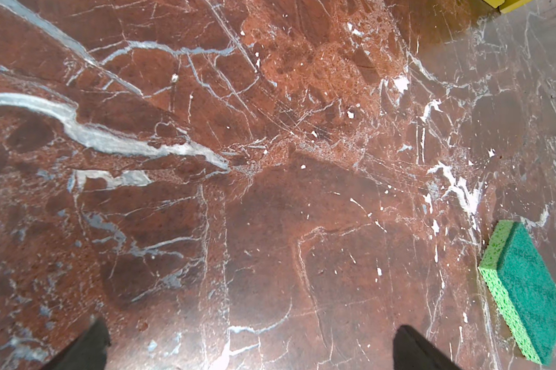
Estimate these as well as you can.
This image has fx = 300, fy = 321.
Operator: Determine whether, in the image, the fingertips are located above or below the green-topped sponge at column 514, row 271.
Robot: below
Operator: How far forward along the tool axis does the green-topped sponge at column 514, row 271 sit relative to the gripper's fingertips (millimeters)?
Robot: 150 mm
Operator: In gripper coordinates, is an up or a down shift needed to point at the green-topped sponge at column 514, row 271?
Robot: down
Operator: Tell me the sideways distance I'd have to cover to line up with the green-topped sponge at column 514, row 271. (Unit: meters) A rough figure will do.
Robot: 0.26 m to the right
